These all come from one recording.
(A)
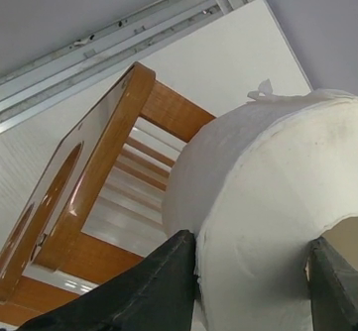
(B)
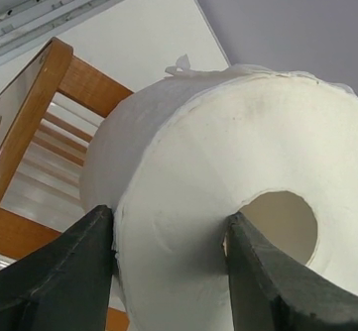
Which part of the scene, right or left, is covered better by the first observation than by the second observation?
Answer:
left
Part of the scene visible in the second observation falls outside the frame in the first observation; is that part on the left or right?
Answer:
right
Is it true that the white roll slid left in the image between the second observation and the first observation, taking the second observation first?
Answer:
no
